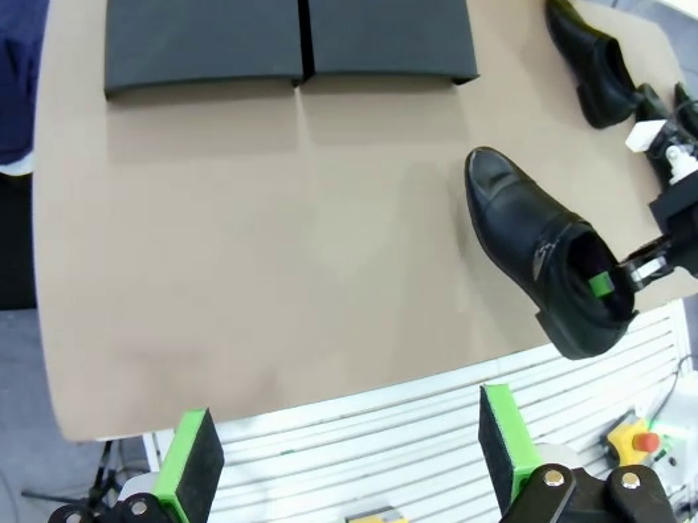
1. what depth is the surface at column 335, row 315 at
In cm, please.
52.0 cm
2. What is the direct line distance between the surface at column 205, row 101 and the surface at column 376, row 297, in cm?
30.0 cm
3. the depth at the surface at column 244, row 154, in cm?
52.2 cm
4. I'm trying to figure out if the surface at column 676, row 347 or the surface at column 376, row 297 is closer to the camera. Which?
the surface at column 376, row 297
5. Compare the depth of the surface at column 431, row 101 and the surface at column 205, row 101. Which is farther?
the surface at column 431, row 101
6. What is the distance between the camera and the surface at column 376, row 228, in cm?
55.2 cm
